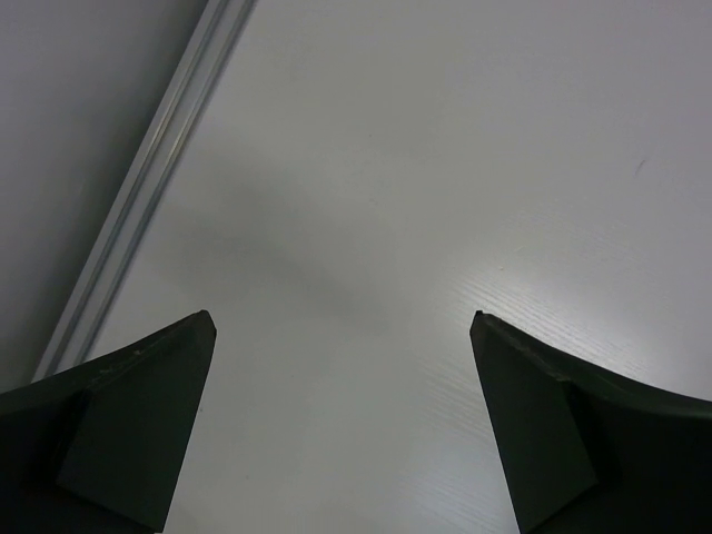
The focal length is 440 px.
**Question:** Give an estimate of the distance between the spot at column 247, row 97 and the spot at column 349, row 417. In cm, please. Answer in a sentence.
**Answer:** That's roughly 28.1 centimeters.

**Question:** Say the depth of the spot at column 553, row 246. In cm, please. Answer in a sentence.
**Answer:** The depth is 34.6 centimeters.

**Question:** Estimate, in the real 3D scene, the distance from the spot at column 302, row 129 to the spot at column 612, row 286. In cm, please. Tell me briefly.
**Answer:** Roughly 28.0 centimeters.

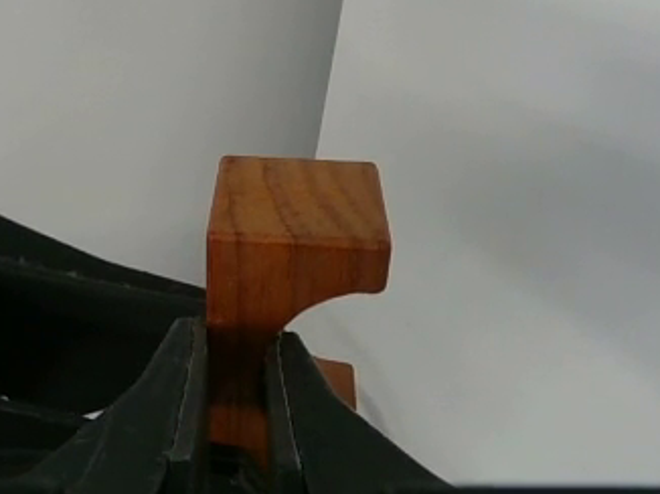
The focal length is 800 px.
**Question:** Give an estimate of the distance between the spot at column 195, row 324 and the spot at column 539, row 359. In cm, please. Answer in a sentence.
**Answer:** That's roughly 34.9 centimeters.

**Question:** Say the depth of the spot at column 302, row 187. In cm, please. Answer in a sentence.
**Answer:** The depth is 14.4 centimeters.

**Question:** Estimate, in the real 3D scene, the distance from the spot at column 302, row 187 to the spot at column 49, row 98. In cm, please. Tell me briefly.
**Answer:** Roughly 58.4 centimeters.

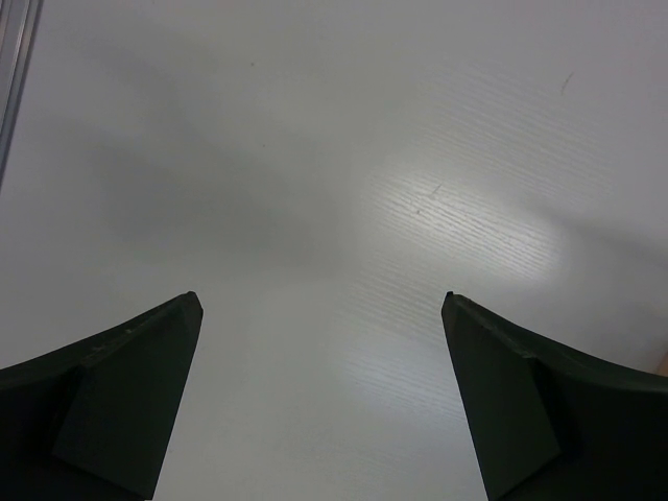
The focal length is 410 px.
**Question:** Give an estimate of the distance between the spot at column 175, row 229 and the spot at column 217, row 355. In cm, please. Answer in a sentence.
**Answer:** That's roughly 10.2 centimeters.

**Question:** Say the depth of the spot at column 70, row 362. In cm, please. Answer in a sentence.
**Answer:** The depth is 8.5 centimeters.

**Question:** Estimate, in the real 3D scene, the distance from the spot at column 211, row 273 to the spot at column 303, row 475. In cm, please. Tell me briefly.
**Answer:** Roughly 18.7 centimeters.

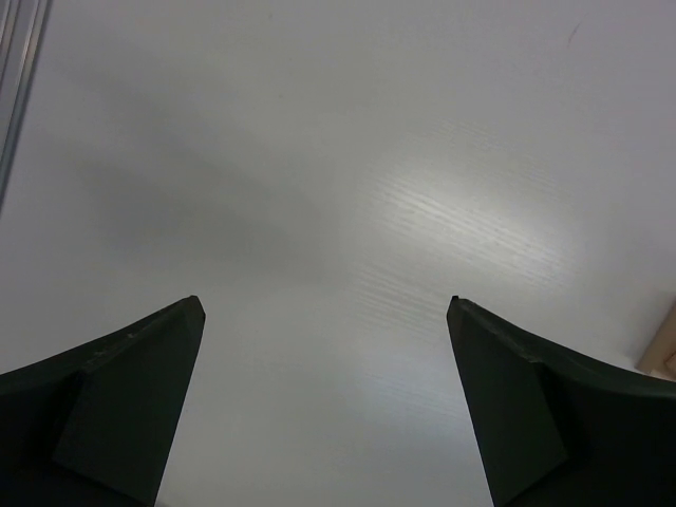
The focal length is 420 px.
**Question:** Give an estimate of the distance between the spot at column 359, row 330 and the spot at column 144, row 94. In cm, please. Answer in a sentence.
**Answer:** That's roughly 23.3 centimeters.

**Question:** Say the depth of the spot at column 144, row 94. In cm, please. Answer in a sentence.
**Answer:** The depth is 28.7 centimeters.

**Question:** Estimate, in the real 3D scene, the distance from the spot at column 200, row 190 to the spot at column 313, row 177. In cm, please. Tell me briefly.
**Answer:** Roughly 8.3 centimeters.

